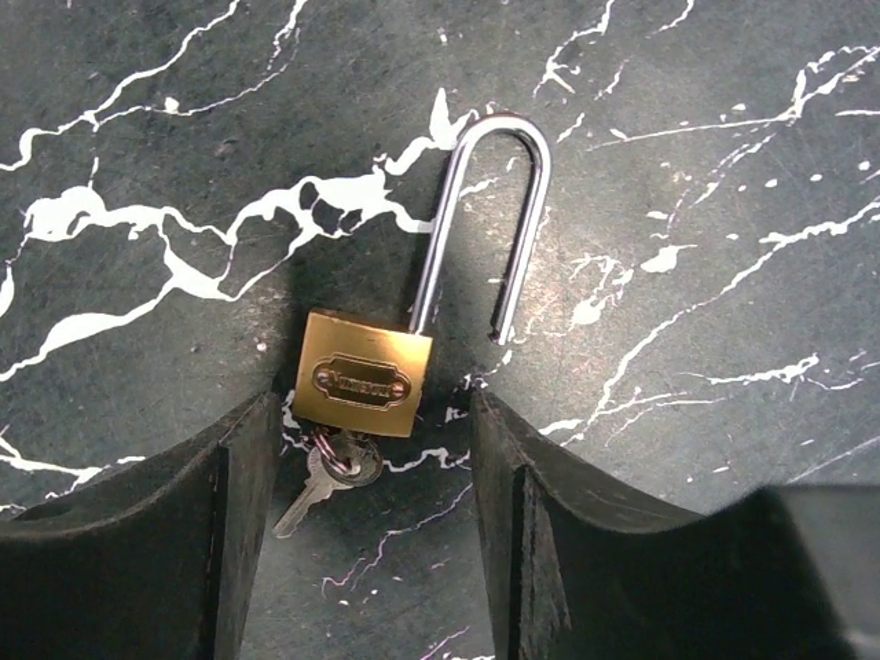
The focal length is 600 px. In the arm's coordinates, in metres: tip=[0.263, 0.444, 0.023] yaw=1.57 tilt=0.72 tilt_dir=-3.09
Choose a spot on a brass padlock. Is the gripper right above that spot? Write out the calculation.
Brass padlock: pixel (363, 358)
Where the gripper would land: (371, 406)
Offset right in the picture ≈ -0.001 m
Offset up in the picture ≈ 0.014 m
Picture right, in the arm's axes = (cos(yaw), sin(yaw)) = (cos(1.57), sin(1.57)) = (0.001, 1.000)
Picture up, in the arm's axes = (-sin(yaw), cos(yaw)) = (-1.000, 0.001)
Move = offset right × picture right + offset up × picture up = -0.001 × (0.001, 1.000) + 0.014 × (-1.000, 0.001) = (-0.014, -0.001) m
Goal = tip + move = (0.263, 0.444) + (-0.014, -0.001) = (0.249, 0.443) m
Distance to move = √((-0.014)² + (-0.001)²) = 0.014 m
Lined up (within 0.02 m)? 0.014 < 0.02, so yes
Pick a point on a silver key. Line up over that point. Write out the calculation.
Silver key: pixel (322, 484)
Where the gripper would land: (371, 406)
Offset right in the picture ≈ -0.014 m
Offset up in the picture ≈ -0.023 m
Picture right, in the arm's axes = (cos(yaw), sin(yaw)) = (cos(1.57), sin(1.57)) = (0.001, 1.000)
Picture up, in the arm's axes = (-sin(yaw), cos(yaw)) = (-1.000, 0.001)
Move = offset right × picture right + offset up × picture up = -0.014 × (0.001, 1.000) + (-0.023) × (-1.000, 0.001) = (0.023, -0.014) m
Goal = tip + move = (0.263, 0.444) + (0.023, -0.014) = (0.286, 0.430) m
Distance to move = √(0.023² + (-0.014)²) = 0.027 m
Lined up before the move (within 0.02 m)? 0.027 ≥ 0.02, so no
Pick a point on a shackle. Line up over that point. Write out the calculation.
Shackle: pixel (512, 124)
Where the gripper would land: (371, 406)
Offset right in the picture ≈ 0.033 m
Offset up in the picture ≈ 0.068 m
Picture right, in the arm's axes = (cos(yaw), sin(yaw)) = (cos(1.57), sin(1.57)) = (0.001, 1.000)
Picture up, in the arm's axes = (-sin(yaw), cos(yaw)) = (-1.000, 0.001)
Move = offset right × picture right + offset up × picture up = 0.033 × (0.001, 1.000) + 0.068 × (-1.000, 0.001) = (-0.068, 0.033) m
Goal = tip + move = (0.263, 0.444) + (-0.068, 0.033) = (0.195, 0.477) m
Distance to move = √((-0.068)² + 0.033²) = 0.076 m
Lined up before the move (within 0.02 m)? 0.076 ≥ 0.02, so no
